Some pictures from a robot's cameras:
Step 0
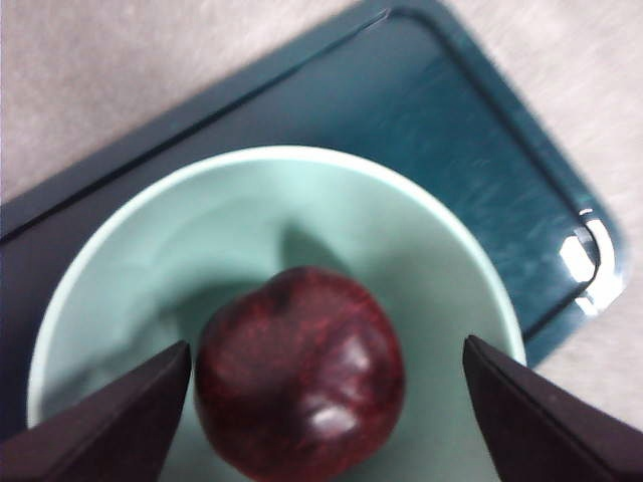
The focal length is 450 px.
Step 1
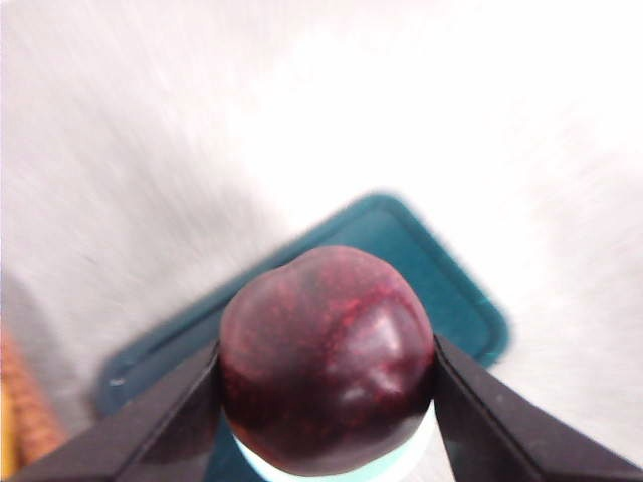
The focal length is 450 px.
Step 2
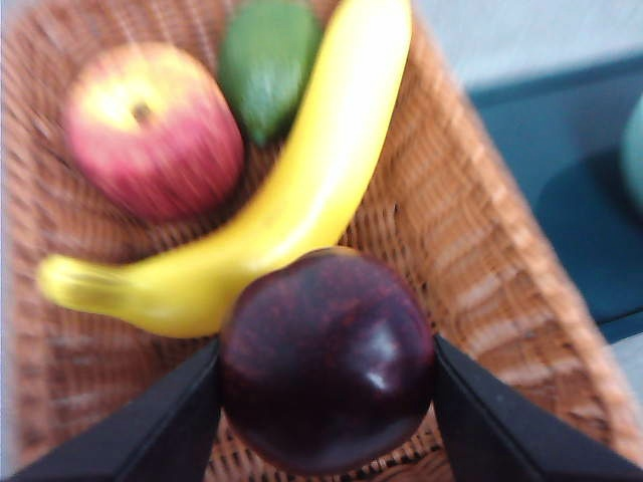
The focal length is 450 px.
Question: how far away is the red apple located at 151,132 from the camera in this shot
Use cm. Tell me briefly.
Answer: 17.9 cm or so.

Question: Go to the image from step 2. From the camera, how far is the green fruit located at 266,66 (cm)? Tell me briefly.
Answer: Around 21.2 cm.

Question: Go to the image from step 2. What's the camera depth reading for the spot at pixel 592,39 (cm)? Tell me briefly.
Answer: That's 30.4 cm.

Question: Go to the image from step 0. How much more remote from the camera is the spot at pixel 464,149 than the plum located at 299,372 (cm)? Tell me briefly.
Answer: Around 8.6 cm deeper.

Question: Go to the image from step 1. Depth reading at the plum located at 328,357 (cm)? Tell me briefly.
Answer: Close to 9.4 cm.

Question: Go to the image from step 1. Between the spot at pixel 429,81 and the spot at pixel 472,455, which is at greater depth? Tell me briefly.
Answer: The spot at pixel 429,81 is the farther one.

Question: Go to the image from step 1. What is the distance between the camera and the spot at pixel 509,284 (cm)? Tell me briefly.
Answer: The spot at pixel 509,284 sits about 36.4 cm away.

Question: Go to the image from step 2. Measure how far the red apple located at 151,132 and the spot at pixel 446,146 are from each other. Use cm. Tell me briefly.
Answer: Roughly 12.4 cm.

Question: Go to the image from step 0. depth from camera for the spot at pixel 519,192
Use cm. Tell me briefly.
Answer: That's 19.7 cm.

